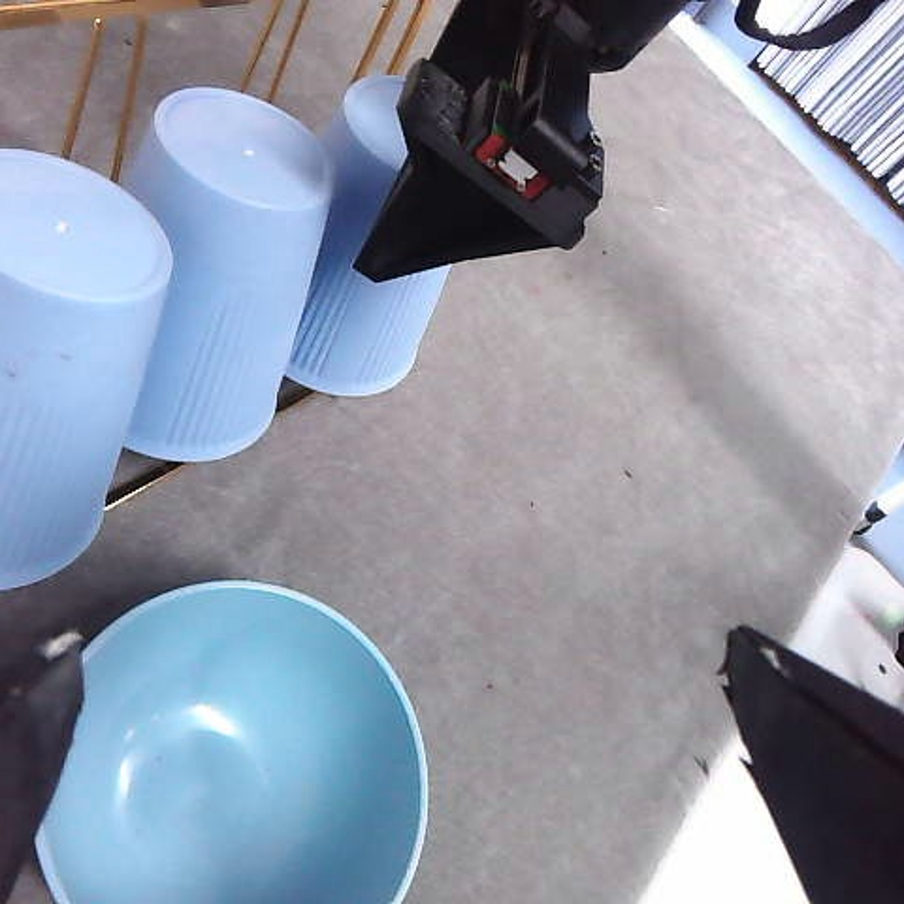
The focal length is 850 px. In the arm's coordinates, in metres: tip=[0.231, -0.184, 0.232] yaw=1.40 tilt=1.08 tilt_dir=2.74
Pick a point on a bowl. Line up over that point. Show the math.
Bowl: at (247, 761)
Spot straight below the gripper: below the image
Error right in the image ~ 0.021 m
Error up in the image ~ 0.050 m
Image right, in the arm's axes = (cos(yaw), sin(yaw)) = (cos(1.40), sin(1.40)) = (0.170, 0.985)
Image up, in the arm's axes = (-sin(yaw), cos(yaw)) = (-0.985, 0.170)
Move = error right * image right + error up * image up = 0.021 * (0.170, 0.985) + 0.050 * (-0.985, 0.170) = (-0.046, 0.029) m
Target = tip + move = (0.231, -0.184) + (-0.046, 0.029) = (0.185, -0.155) m
Distance to move = sqrt((-0.046)**2 + 0.029**2) = 0.054 m
Lined up already (within 0.02 m)? 0.054 >= 0.02, so no
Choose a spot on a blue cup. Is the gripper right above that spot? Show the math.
Blue cup: at (230, 174)
Spot straight below the gripper: below the image
Error right in the image ~ -0.036 m
Error up in the image ~ 0.168 m
Image right, in the arm's axes = (cos(yaw), sin(yaw)) = (cos(1.40), sin(1.40)) = (0.170, 0.985)
Image up, in the arm's axes = (-sin(yaw), cos(yaw)) = (-0.985, 0.170)
Move = error right * image right + error up * image up = -0.036 * (0.170, 0.985) + 0.168 * (-0.985, 0.170) = (-0.172, -0.007) m
Target = tip + move = (0.231, -0.184) + (-0.172, -0.007) = (0.059, -0.191) m
Distance to move = sqrt((-0.172)**2 + (-0.007)**2) = 0.172 m
Lined up (within 0.02 m)? 0.172 >= 0.02, so no
